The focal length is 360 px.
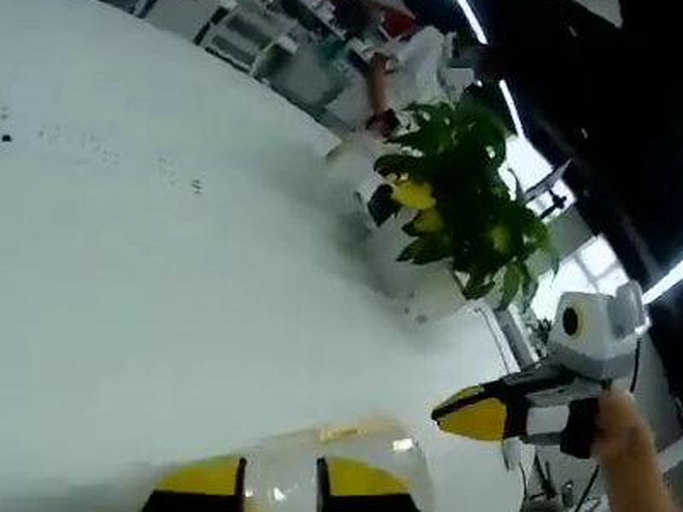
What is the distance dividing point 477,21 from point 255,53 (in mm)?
3076

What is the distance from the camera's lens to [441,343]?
707mm

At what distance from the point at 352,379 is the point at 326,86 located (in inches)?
95.83

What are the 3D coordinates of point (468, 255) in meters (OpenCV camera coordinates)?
(0.205, -0.005, 0.553)

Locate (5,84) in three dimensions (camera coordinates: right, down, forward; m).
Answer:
(-0.319, -0.189, 0.209)

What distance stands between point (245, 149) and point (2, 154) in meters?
0.371

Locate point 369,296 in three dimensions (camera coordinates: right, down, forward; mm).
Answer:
(44, 61, 553)

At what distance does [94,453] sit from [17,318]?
92 millimetres

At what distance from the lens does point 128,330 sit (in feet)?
0.673

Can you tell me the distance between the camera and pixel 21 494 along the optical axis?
8.9 cm

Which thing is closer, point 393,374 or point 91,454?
point 91,454

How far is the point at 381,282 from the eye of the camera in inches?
24.60

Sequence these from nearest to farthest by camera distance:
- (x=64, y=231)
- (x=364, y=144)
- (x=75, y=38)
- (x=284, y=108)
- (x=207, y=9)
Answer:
(x=64, y=231)
(x=75, y=38)
(x=364, y=144)
(x=284, y=108)
(x=207, y=9)

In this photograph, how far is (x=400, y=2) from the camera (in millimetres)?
4913

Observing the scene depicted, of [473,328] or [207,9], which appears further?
[207,9]

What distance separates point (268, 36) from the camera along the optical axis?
8.178ft

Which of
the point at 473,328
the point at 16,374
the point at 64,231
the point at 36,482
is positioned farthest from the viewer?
the point at 473,328

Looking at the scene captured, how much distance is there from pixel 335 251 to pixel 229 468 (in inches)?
18.27

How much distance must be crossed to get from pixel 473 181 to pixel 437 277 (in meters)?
0.163

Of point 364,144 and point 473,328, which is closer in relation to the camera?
point 364,144

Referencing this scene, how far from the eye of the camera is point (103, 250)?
0.734 feet

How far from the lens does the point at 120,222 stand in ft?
0.825

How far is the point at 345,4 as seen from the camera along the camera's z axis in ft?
11.179
